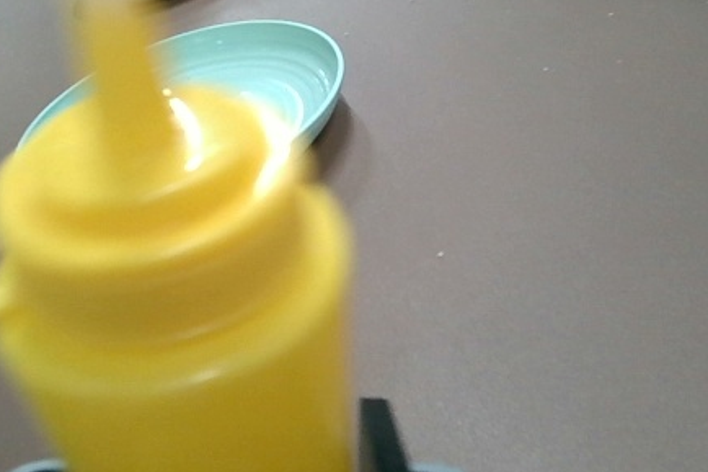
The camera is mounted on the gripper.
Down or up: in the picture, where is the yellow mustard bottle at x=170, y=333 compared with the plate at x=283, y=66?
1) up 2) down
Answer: 2)
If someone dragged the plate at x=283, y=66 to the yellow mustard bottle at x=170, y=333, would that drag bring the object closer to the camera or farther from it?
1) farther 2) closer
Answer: 2)
